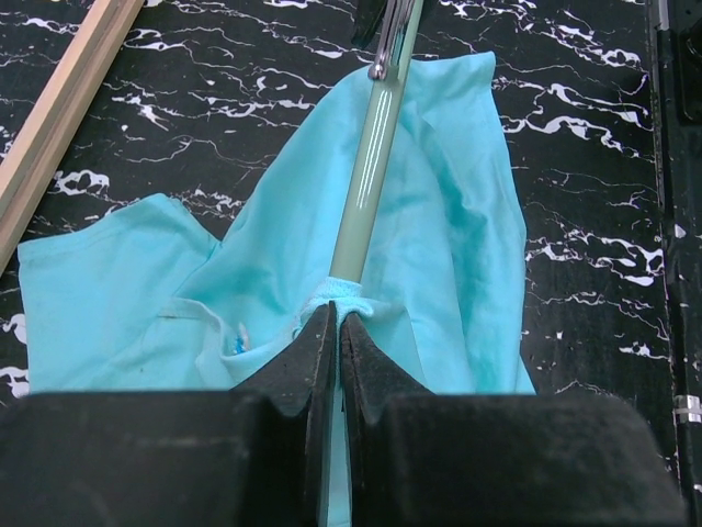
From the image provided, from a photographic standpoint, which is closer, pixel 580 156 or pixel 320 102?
pixel 320 102

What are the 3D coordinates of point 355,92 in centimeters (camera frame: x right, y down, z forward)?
(1.2, -15.5, 38.5)

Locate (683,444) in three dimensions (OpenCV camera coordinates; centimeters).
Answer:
(27.2, 14.2, 33.9)

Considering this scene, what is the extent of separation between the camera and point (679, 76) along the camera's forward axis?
456 millimetres

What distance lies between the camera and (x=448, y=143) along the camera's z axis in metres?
0.395

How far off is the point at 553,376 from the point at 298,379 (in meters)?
0.322

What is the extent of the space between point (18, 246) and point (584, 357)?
0.465 metres

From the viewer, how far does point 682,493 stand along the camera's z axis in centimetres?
32.7

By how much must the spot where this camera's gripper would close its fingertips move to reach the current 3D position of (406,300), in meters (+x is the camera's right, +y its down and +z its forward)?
(0.047, 0.005, 0.156)

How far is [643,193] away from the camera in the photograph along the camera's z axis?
1.341 feet

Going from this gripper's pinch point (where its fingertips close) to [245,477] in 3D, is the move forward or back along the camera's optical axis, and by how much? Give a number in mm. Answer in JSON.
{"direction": "back", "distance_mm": 115}

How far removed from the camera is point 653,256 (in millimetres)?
387

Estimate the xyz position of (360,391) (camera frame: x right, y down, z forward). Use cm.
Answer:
(0.3, 2.3, 7.9)

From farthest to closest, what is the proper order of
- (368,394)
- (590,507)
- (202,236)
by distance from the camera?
(202,236)
(368,394)
(590,507)

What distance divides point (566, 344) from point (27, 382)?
421mm

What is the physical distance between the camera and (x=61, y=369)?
0.306 meters

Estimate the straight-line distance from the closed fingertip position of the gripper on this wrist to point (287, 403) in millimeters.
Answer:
79

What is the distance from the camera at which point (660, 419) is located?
34.2cm

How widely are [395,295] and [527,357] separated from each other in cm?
13.1

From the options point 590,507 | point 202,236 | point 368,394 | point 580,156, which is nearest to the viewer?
point 590,507

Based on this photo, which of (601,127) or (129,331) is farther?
(601,127)

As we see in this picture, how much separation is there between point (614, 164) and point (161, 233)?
422 millimetres

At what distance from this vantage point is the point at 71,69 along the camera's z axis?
353mm

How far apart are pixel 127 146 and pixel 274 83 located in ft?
0.486

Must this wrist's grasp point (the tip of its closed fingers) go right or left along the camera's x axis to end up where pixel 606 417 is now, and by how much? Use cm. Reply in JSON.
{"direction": "right", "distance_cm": 2.2}

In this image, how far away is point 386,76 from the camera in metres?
0.157

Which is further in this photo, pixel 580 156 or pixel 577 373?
pixel 580 156
